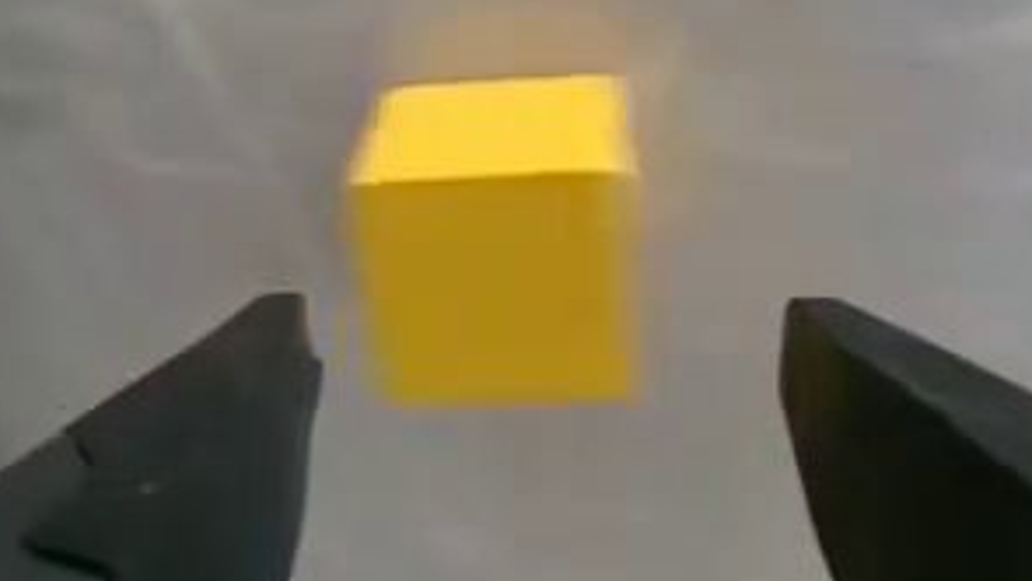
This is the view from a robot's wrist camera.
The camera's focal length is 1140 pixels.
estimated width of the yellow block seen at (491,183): 1.2 in
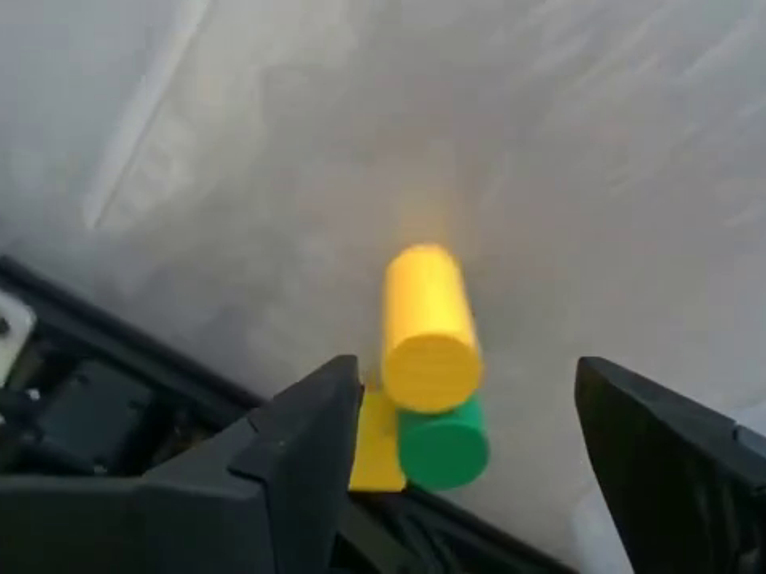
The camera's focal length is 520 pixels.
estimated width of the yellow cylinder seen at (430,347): 1.1 in
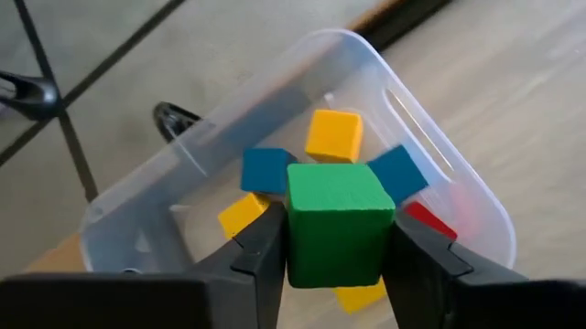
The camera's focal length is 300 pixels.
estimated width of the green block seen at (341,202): 1.1 in
